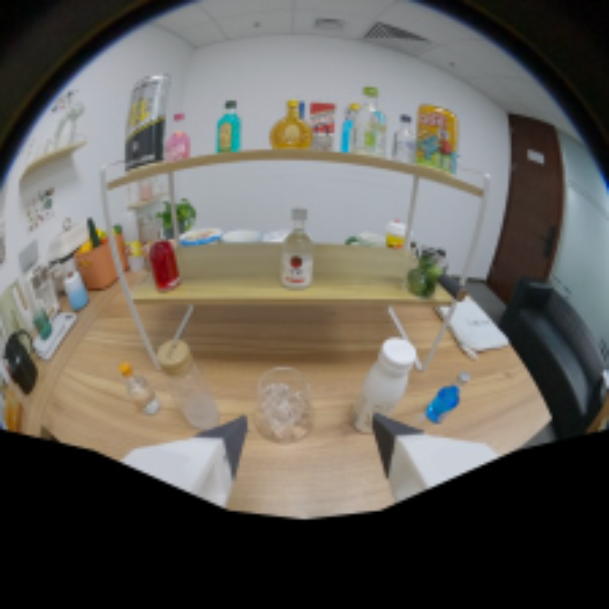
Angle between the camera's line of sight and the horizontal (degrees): 33 deg
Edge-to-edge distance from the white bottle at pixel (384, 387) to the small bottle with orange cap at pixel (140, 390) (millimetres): 287 mm
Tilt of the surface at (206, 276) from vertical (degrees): 88 deg
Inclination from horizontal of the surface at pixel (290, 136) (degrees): 79 deg
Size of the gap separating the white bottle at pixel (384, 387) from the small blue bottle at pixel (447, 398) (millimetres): 90 mm
